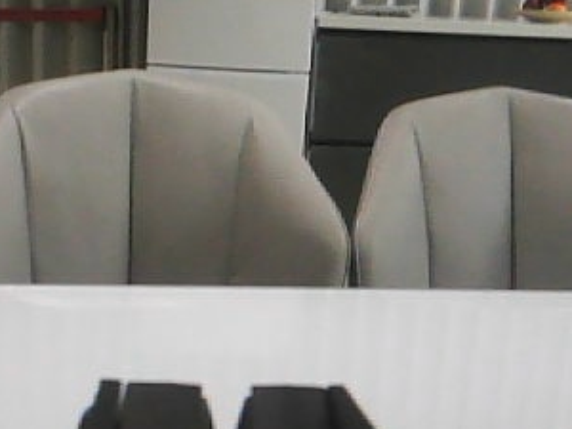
farther object (the spot at <487, 355> | the spot at <309, 245>) ... spot at <309, 245>
the spot at <441, 155> ↔ the spot at <309, 245> distance (mm) ... 239
3D dist the spot at <285, 128> to the spot at <351, 367> (mm) ... 523
the spot at <285, 128> or the spot at <351, 367> farther away ... spot at <285, 128>
the spot at <136, 283> / the spot at <490, 323> distance (mm) ... 494
larger camera distance the spot at <136, 283> or the spot at <490, 323> ... spot at <136, 283>
lens-to-spot at <441, 155> distance (mm) ... 1230
